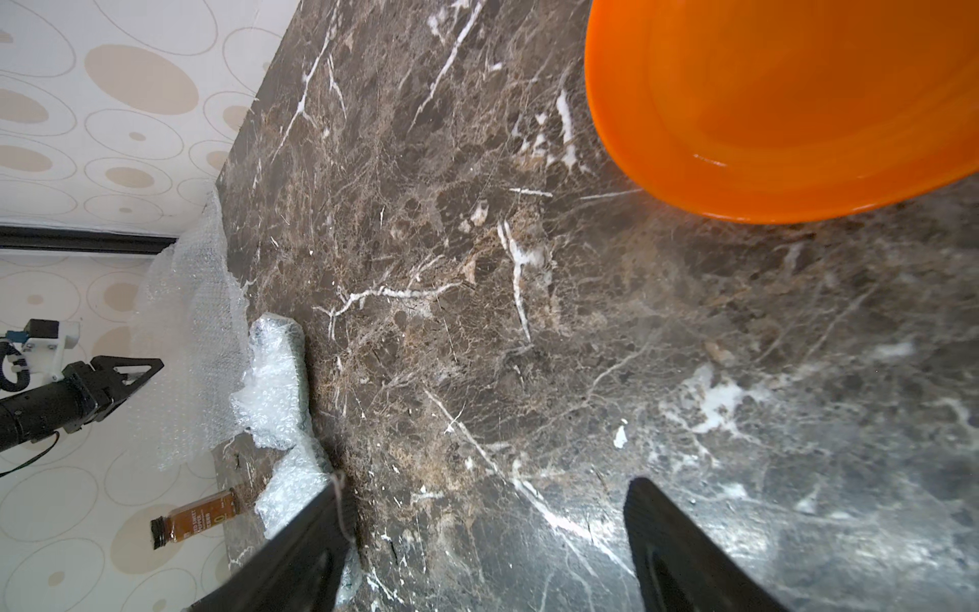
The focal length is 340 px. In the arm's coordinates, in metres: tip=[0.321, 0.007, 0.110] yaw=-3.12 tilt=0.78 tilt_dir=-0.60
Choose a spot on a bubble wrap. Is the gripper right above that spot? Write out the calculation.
Bubble wrap: pixel (270, 402)
Spot straight below the gripper: (616, 404)
Error right in the picture ≈ -0.362 m
Error up in the picture ≈ -0.064 m
Picture right, in the arm's axes = (cos(yaw), sin(yaw)) = (cos(-3.12), sin(-3.12)) = (-1.000, -0.022)
Picture up, in the arm's axes = (-sin(yaw), cos(yaw)) = (0.022, -1.000)
Move = error right × picture right + error up × picture up = -0.362 × (-1.000, -0.022) + (-0.064) × (0.022, -1.000) = (0.361, 0.072) m
Goal = tip + move = (0.321, 0.007) + (0.361, 0.072) = (0.682, 0.079) m
Distance to move = √(0.361² + 0.072²) = 0.368 m
Lined up (within 0.02 m)? 0.368 ≥ 0.02, so no
